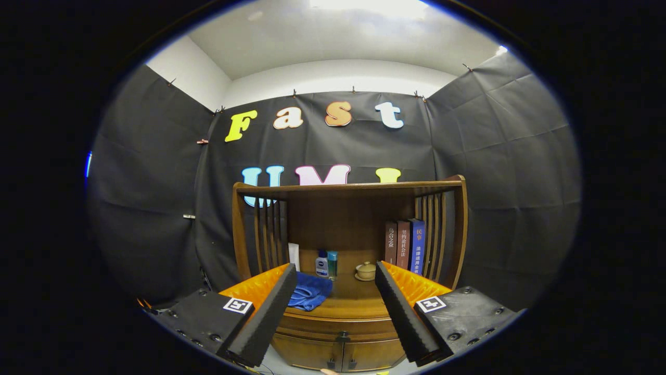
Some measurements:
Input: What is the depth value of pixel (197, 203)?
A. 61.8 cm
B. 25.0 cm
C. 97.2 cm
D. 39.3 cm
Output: C. 97.2 cm
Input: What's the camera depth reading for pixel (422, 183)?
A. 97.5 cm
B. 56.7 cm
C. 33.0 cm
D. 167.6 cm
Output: C. 33.0 cm
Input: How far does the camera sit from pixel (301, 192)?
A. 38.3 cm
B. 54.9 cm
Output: A. 38.3 cm
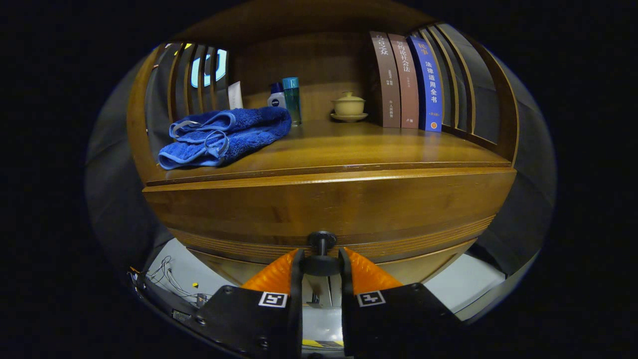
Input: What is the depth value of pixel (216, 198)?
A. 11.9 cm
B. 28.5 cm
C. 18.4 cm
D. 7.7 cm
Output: A. 11.9 cm
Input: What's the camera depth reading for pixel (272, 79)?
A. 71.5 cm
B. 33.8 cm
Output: B. 33.8 cm
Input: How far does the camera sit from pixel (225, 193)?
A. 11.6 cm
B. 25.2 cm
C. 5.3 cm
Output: A. 11.6 cm
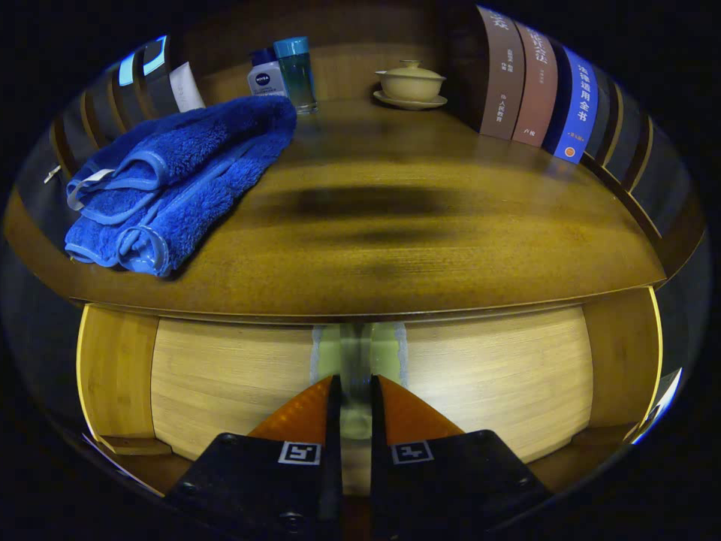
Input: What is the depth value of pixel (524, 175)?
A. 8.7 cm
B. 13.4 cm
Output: B. 13.4 cm
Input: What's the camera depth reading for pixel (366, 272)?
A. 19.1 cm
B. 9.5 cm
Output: B. 9.5 cm
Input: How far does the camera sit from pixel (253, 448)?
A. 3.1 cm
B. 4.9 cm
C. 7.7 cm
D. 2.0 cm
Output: B. 4.9 cm
